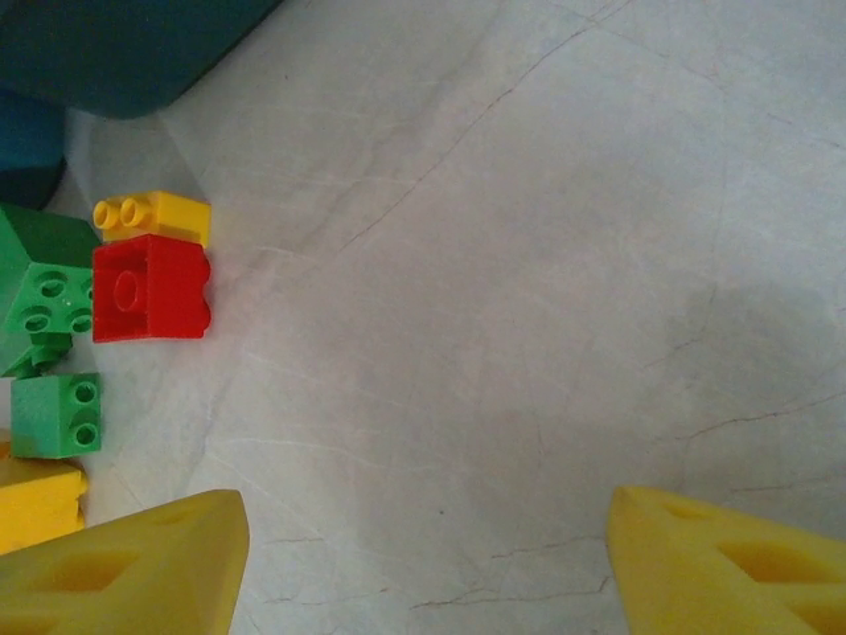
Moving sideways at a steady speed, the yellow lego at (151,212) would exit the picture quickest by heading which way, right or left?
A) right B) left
B
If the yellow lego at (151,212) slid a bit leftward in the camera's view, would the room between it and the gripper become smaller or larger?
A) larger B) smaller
A
